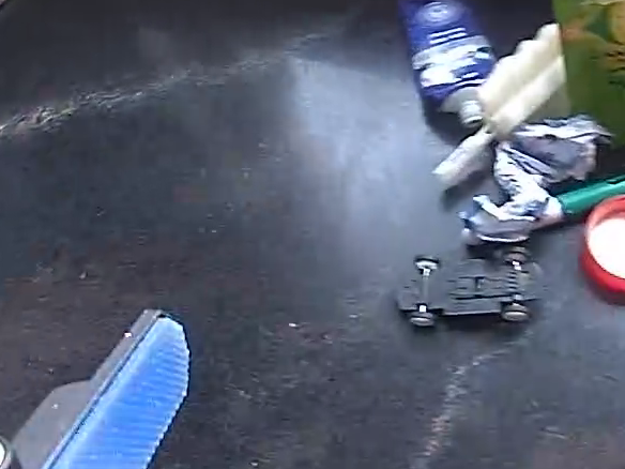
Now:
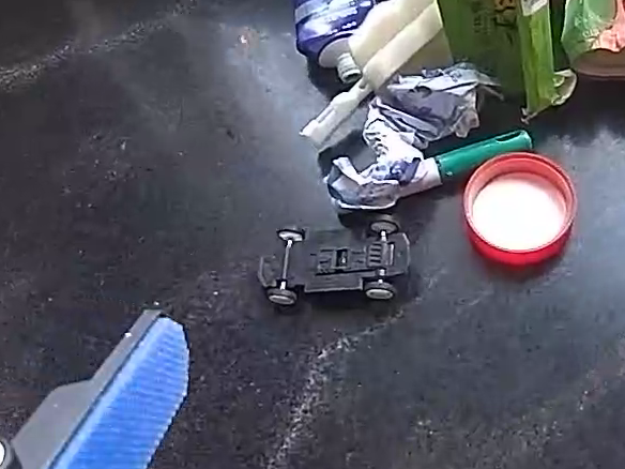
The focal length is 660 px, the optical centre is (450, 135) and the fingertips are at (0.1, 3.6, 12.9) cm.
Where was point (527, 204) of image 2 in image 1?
out of view
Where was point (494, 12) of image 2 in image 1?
[610, 71]
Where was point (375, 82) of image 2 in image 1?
[502, 129]
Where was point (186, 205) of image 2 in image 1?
[316, 233]
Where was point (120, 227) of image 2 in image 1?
[248, 252]
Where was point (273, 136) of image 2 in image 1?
[397, 172]
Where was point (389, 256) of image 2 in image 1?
[523, 283]
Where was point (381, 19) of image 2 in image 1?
[510, 73]
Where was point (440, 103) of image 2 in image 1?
[563, 149]
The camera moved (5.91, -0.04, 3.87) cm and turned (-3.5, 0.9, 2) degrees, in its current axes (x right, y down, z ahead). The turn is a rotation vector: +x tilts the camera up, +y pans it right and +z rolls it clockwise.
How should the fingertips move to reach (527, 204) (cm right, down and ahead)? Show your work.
Same point in image 1: out of view, so can't triangulate
Depth ~ 30.3 cm
Right of the camera = (x - centre x) * depth / focal length = (527 - 450) * 30.3 / 660 = 3.5 cm
Down from the camera = (y - centre y) * depth / focal length = (204 - 135) * 30.3 / 660 = 3.2 cm
From the fingertips = (right, down, depth) - fingertips = (3.5, 3.2, 30.3) - (0.1, 3.6, 12.9) = (3.4, -0.4, 17.4) cm
Would closing now pinch that exact spot? no
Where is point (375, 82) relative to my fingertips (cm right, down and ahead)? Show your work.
Same point in image 1: (502, 129)
Lens distortion: small
With the camera's turn undone = (502, 129) rotated by (3.5, -0.9, -2) degrees = (491, 87)
Parallax in x = 491 - 375 = 116 px
Pixels from centre = 491 - 450 = 41 px
Depth = (focal length * move right - pixels from centre * move ahead) / parallax = (660 * 5.91 - 41 * 3.87) / 116 = (3900.6 - 158.67) / 116 = 3741.93 / 116 = 32.3 cm
Right of the camera = (x - centre x) * depth / focal length = (375 - 450) * 32.3 / 660 = -3.7 cm
Down from the camera = (y - centre y) * depth / focal length = (82 - 135) * 32.3 / 660 = -2.6 cm
From the fingertips = (right, down, depth) - fingertips = (-3.7, -2.6, 32.3) - (0.1, 3.6, 12.9) = (-3.8, -6.2, 19.4) cm
Would closing now pinch that exact spot? no
